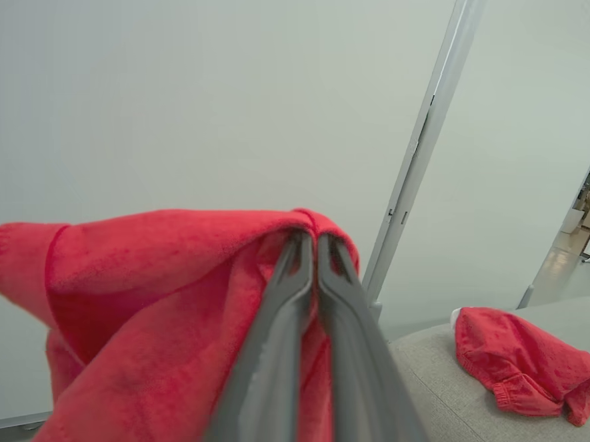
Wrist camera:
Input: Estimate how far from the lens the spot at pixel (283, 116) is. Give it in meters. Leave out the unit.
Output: 0.545
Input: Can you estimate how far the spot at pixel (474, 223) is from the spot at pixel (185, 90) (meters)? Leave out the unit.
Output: 0.896
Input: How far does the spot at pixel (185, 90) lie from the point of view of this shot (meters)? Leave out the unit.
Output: 0.458
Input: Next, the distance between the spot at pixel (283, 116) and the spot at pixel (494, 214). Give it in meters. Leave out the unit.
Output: 0.820
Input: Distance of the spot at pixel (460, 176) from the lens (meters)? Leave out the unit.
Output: 0.854
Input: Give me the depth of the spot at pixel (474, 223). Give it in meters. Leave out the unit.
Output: 0.975
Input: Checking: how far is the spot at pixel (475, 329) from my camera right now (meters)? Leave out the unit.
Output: 0.500
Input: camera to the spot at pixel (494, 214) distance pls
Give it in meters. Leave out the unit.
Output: 1.010
